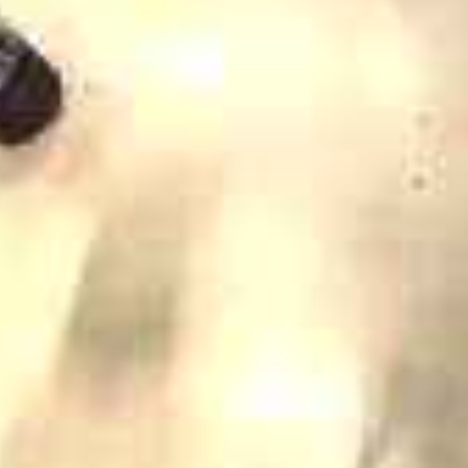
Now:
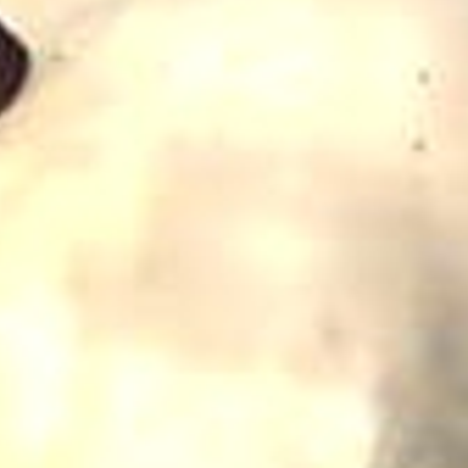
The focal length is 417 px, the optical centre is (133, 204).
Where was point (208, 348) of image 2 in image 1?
[231, 359]
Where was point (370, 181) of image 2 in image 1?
[374, 215]
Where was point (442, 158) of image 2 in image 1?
[440, 196]
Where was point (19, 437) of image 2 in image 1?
[56, 437]
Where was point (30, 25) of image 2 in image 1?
[61, 52]
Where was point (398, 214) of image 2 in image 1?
[397, 245]
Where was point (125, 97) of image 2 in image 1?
[153, 128]
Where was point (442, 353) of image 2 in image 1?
[432, 366]
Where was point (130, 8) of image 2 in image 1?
[157, 42]
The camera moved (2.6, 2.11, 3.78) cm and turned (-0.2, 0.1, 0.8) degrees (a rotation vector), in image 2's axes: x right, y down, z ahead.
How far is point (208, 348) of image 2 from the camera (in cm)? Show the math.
In image 1: (231, 359)
Lens distortion: too large to triangulate
Depth ~ 27.8 cm
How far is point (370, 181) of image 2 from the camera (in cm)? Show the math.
In image 1: (374, 215)
Lens distortion: too large to triangulate
Depth ~ 26.5 cm
